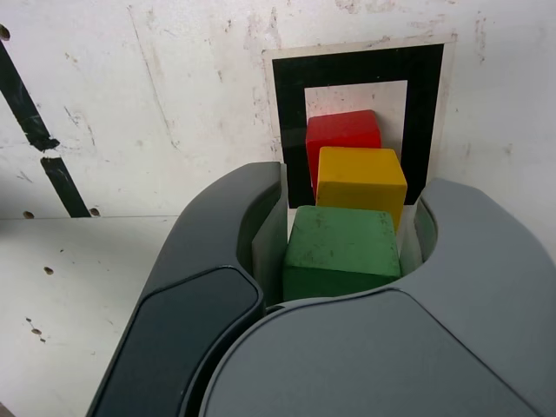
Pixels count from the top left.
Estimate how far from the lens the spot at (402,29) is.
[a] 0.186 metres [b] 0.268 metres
a
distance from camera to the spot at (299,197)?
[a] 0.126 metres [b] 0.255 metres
b
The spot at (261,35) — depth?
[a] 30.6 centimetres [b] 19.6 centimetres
b
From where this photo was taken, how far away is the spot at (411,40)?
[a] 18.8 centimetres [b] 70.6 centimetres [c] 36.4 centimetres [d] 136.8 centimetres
a
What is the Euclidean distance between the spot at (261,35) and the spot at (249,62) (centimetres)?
1.7 centimetres.
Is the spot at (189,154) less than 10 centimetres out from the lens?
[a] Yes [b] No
b
